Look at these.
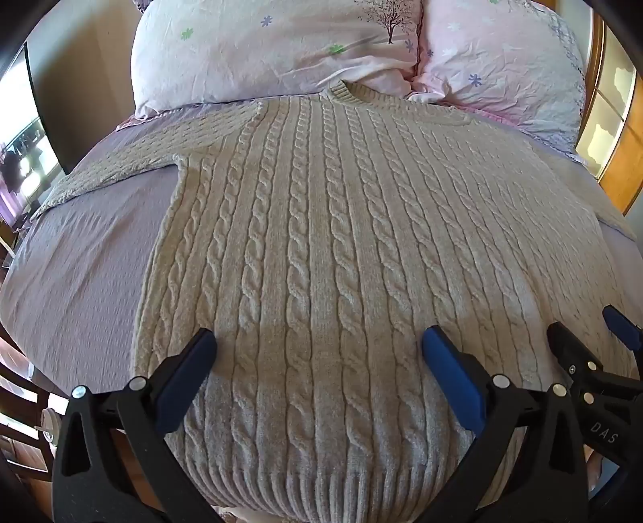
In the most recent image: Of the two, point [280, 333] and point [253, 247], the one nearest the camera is point [280, 333].
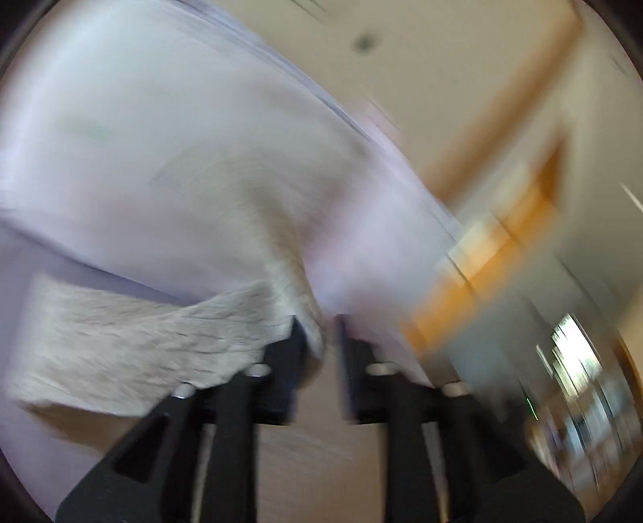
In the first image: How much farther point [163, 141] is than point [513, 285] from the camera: 4.8 inches.
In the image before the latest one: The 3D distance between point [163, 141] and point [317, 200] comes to 9.6 inches.
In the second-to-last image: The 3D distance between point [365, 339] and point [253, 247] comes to 3.1 inches.
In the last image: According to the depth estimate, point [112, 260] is 7.9 inches from the camera.
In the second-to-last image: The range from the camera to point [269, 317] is 4.4 inches.
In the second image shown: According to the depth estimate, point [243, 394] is 2.7 inches from the camera.
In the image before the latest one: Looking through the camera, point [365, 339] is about 4.2 inches away.
